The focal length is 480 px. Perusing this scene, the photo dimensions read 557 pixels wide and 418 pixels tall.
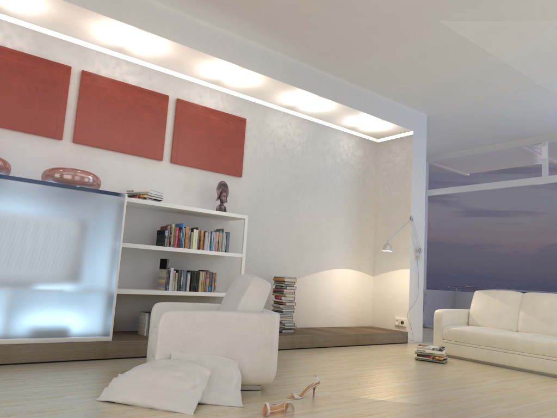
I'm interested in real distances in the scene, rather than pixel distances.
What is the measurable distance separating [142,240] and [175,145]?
47.3 inches

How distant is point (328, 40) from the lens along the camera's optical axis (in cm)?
556

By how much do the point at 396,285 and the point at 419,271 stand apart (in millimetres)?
403

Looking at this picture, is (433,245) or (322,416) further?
(433,245)

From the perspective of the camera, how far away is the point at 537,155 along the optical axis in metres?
9.38

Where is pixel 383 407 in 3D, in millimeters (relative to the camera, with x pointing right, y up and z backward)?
(733, -1384, -3358)

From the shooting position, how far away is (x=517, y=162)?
9998 mm

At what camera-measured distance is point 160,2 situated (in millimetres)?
4992

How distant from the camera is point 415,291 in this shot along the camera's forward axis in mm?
7298

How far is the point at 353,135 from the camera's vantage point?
25.4ft

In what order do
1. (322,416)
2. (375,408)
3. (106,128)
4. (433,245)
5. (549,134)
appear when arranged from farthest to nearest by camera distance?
(433,245) > (549,134) > (106,128) > (375,408) > (322,416)

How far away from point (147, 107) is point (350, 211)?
11.6 feet

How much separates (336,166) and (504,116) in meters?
2.80

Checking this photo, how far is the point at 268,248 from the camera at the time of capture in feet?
21.5

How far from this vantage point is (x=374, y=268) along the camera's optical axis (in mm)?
7789

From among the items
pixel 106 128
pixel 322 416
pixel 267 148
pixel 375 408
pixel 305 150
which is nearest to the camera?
pixel 322 416

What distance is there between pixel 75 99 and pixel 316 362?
3758 mm

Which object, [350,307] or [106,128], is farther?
[350,307]

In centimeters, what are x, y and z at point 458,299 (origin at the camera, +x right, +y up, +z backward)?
(395, -197, -1058)

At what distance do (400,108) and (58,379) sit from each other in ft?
19.3

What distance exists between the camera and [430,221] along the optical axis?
13.4m

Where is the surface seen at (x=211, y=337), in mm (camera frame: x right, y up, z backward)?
(-476, -919, -3448)

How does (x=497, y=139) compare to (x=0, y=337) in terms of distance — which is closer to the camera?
(x=0, y=337)
